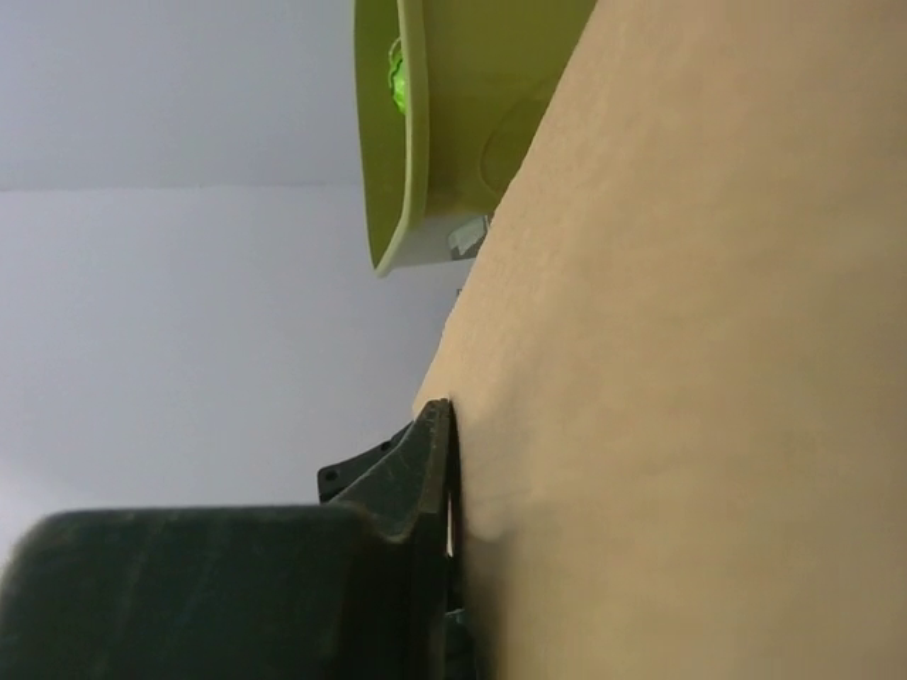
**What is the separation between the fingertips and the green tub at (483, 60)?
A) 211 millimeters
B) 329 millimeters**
A)

